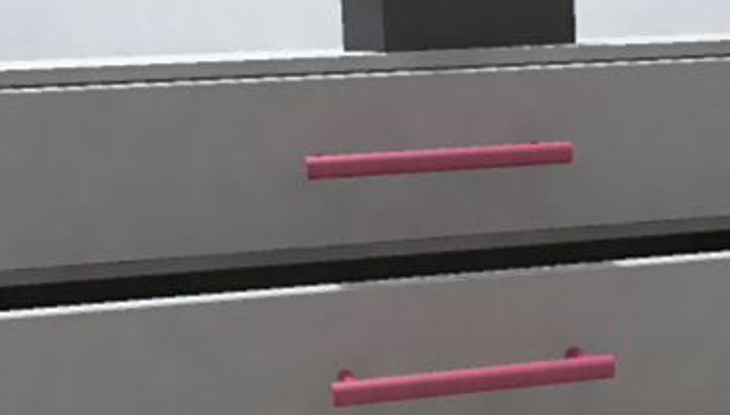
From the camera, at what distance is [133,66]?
2.367 ft

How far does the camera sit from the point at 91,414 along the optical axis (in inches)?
26.35

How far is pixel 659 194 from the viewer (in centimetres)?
76.0

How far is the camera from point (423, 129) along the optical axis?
0.736 metres

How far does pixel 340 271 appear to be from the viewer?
849 mm

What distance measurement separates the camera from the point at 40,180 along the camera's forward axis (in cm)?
71.0

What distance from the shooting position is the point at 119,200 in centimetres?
71.7

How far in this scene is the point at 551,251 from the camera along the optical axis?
0.868m

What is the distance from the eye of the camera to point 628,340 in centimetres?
70.6
